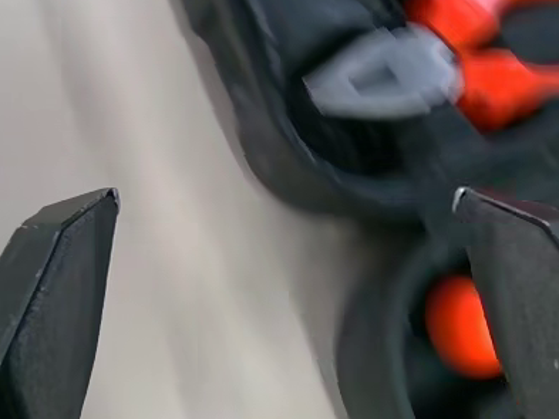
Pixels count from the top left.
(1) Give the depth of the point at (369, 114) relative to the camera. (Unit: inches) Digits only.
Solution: 6.1
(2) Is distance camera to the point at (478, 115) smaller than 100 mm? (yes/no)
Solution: No
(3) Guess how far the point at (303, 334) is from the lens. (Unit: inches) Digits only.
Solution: 7.2
